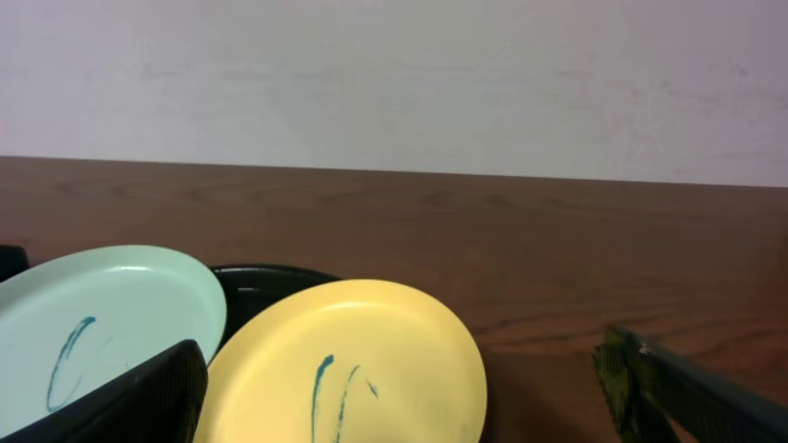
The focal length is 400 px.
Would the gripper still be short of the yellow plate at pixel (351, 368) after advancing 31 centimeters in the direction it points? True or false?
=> False
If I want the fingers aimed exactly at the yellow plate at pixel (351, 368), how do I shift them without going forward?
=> 2.8 centimeters left; 13.8 centimeters down
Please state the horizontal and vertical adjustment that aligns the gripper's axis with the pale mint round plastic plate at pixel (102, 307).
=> 23.2 centimeters left; 12.4 centimeters down
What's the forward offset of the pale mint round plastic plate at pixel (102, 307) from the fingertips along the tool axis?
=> Approximately 18.6 centimeters
